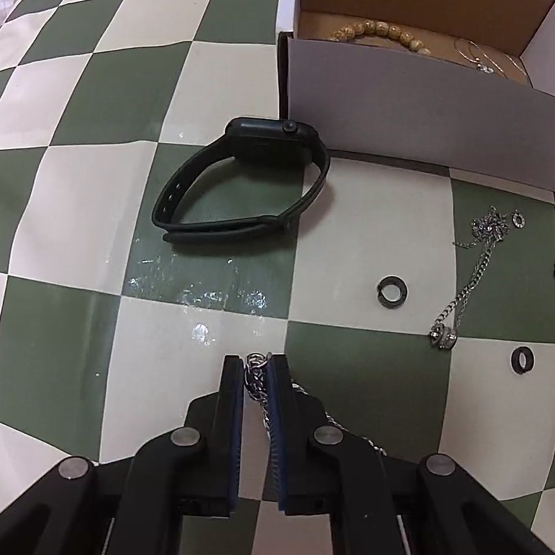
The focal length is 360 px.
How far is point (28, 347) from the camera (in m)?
0.157
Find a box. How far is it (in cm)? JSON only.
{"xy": [434, 110], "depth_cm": 12.6}
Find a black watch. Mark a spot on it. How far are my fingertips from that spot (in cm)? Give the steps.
Where the fingertips would meet: at (251, 364), depth ≈ 13.1 cm
Black watch: at (250, 140), depth ≈ 14.5 cm
Forward = object depth − fingertip depth = 14.5 − 13.1 = 1.4 cm
Right of the fingertips ≈ 0.0 cm
Down from the fingertips ≈ -8.9 cm
Straight-line distance = √(forward² + right² + down²) = √(1.4² + 0.0² + (-8.9)²) = 9.0 cm
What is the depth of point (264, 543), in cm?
12.8
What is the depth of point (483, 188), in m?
0.161
